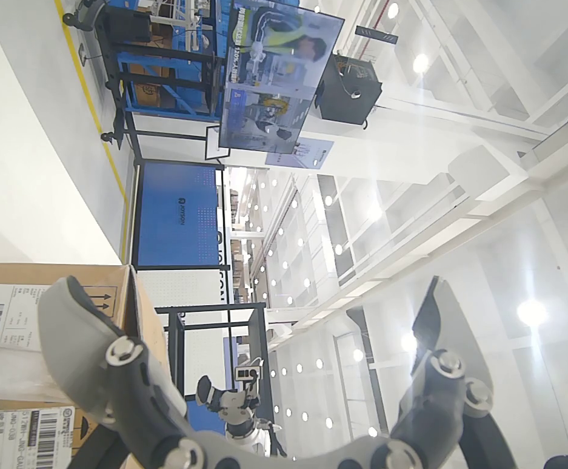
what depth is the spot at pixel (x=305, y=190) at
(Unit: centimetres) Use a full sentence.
The distance between the lens and the spot at pixel (x=305, y=190) is 605.1 cm.
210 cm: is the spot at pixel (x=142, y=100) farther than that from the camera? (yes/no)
Yes.
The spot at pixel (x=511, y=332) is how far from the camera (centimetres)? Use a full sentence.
Relative to the camera, the spot at pixel (x=511, y=332) sits at a depth of 460.2 cm.
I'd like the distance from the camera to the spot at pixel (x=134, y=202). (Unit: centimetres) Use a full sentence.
Seen from the camera, the spot at pixel (x=134, y=202) lies at a depth of 368.3 cm.
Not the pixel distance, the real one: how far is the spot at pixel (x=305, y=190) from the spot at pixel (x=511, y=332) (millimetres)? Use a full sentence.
Between the spot at pixel (x=305, y=190) and the spot at pixel (x=511, y=332), the distance is 4546 mm.
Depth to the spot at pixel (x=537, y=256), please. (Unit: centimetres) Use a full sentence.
The spot at pixel (x=537, y=256) is at a depth of 457.9 cm.
